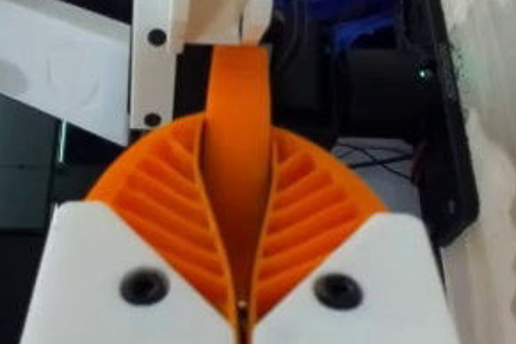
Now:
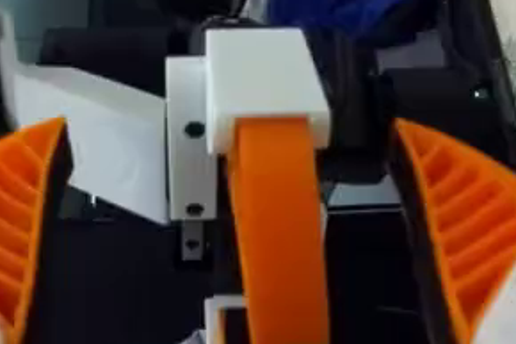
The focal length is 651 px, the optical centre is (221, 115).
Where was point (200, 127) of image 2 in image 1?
[161, 34]
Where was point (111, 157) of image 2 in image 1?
[78, 76]
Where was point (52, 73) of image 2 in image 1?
[31, 0]
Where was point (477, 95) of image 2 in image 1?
[423, 74]
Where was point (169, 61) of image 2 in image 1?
out of view
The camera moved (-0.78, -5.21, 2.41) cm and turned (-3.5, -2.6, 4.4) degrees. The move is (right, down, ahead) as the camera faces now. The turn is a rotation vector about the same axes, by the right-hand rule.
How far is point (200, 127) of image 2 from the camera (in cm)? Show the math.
Match in image 1: (161, 34)
Lens distortion: small
With the camera's turn undone = (161, 34) rotated by (3.5, 2.6, -4.4) degrees = (183, -3)
Parallax in y = -3 - 127 = -130 px
Pixels from centre = -3 - 115 = -118 px
Depth = (focal length * move down - pixels from centre * move ahead) / parallax = (651 * (-5.21) - (-118) * 2.41) / (-130) = (-3391.71 - (-284.38)) / (-130) = -3107.33 / (-130) = 23.9 cm
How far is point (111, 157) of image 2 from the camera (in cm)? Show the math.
Match in image 1: (78, 76)
Lens distortion: small
With the camera's turn undone = (78, 76) rotated by (3.5, 2.6, -4.4) degrees = (104, 46)
Parallax in y = 46 - 157 = -111 px
Pixels from centre = 46 - 115 = -69 px
Depth = (focal length * move down - pixels from centre * move ahead) / parallax = (651 * (-5.21) - (-69) * 2.41) / (-111) = (-3391.71 - (-166.29)) / (-111) = -3225.42 / (-111) = 29.1 cm
